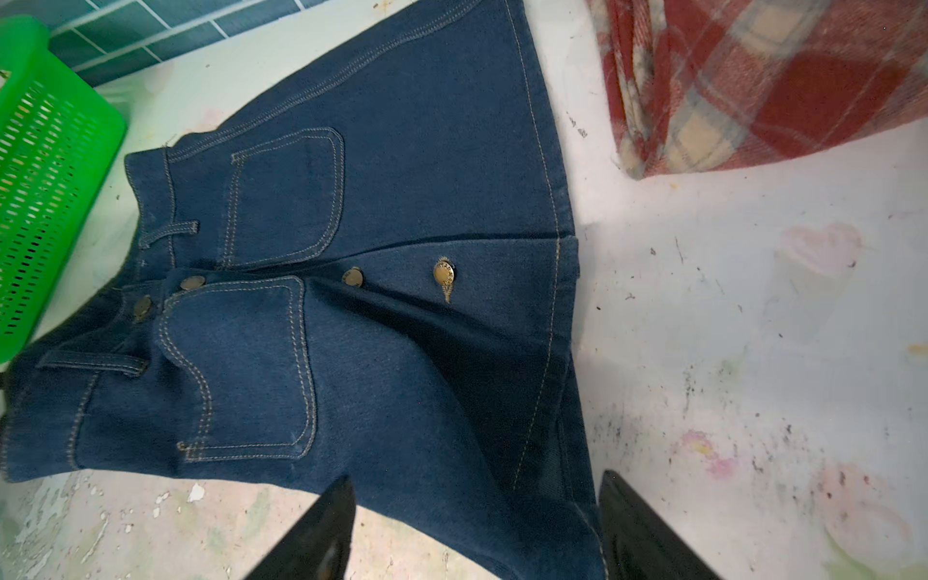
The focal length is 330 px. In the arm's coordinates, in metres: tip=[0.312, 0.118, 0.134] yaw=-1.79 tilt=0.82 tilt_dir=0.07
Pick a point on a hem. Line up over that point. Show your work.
Hem: pixel (543, 435)
Where the gripper would land: (522, 449)
Offset right in the picture ≈ 0.013 m
Offset up in the picture ≈ 0.008 m
Picture right, in the arm's axes = (cos(yaw), sin(yaw)) = (cos(-1.79), sin(-1.79)) = (-0.217, -0.976)
Picture up, in the arm's axes = (-sin(yaw), cos(yaw)) = (0.976, -0.217)
Move = offset right * picture right + offset up * picture up = 0.013 * (-0.217, -0.976) + 0.008 * (0.976, -0.217) = (0.005, -0.014) m
New position = tip + move = (0.312, 0.118) + (0.005, -0.014) = (0.317, 0.104) m
Length of the move = sqrt(0.005^2 + (-0.014)^2) = 0.015 m
Lined up to begin with (within 0.02 m)? 0.015 < 0.02, so yes
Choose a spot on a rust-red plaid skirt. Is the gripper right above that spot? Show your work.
Rust-red plaid skirt: pixel (753, 81)
Where the gripper would land: (522, 449)
Offset right in the picture ≈ 0.154 m
Offset up in the picture ≈ 0.201 m
Picture right, in the arm's axes = (cos(yaw), sin(yaw)) = (cos(-1.79), sin(-1.79)) = (-0.217, -0.976)
Picture up, in the arm's axes = (-sin(yaw), cos(yaw)) = (0.976, -0.217)
Move = offset right * picture right + offset up * picture up = 0.154 * (-0.217, -0.976) + 0.201 * (0.976, -0.217) = (0.163, -0.194) m
New position = tip + move = (0.312, 0.118) + (0.163, -0.194) = (0.475, -0.076) m
Length of the move = sqrt(0.163^2 + (-0.194)^2) = 0.253 m
Lined up (within 0.02 m)? 0.253 >= 0.02, so no
